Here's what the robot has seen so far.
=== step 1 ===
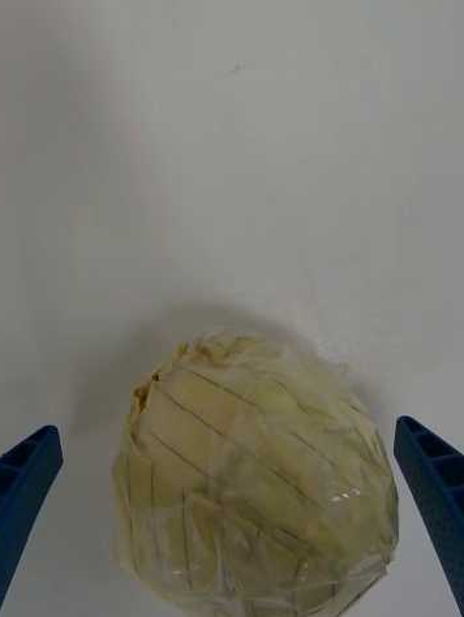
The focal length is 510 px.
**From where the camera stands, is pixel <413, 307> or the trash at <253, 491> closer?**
trash at <253, 491>

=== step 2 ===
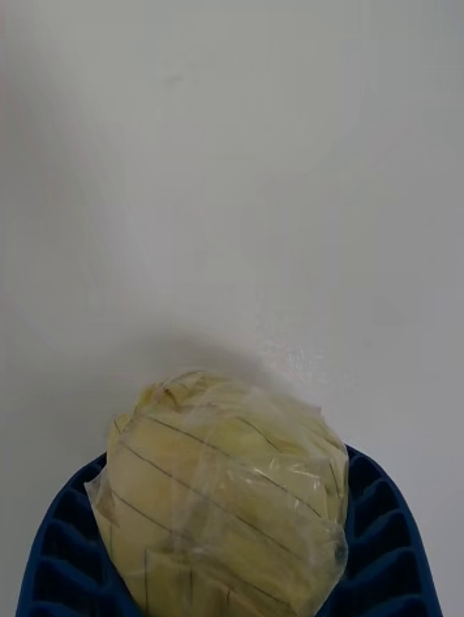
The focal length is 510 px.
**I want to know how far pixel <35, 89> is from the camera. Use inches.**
5.9

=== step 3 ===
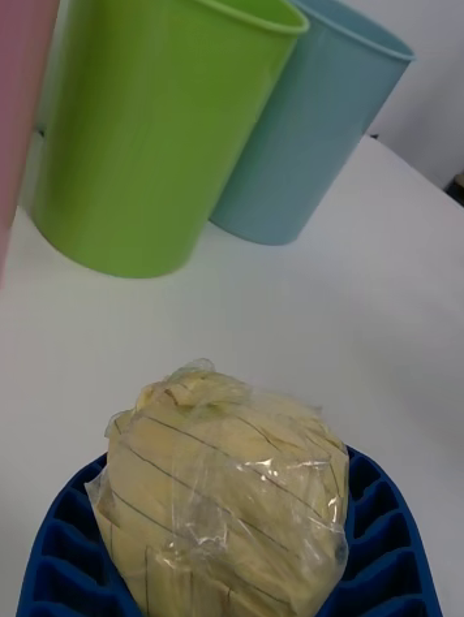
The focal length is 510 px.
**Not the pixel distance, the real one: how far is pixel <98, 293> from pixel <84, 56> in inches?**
6.8

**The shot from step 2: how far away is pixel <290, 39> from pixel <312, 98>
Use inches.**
0.8

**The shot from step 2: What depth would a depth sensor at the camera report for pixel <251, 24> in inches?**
6.4

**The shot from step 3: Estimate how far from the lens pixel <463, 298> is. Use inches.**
25.9

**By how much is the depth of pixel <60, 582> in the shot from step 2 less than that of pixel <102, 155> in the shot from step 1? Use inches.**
2.1

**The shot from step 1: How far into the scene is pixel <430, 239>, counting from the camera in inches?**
6.3

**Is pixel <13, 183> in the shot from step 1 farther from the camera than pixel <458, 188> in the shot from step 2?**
nope

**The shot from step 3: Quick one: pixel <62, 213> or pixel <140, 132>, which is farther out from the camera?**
pixel <62, 213>

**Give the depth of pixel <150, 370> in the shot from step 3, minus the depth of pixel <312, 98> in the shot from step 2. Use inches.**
8.1

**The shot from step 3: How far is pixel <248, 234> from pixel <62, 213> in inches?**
8.1

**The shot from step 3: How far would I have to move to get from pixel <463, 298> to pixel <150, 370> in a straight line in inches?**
18.2

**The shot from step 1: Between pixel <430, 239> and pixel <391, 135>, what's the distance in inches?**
1.4

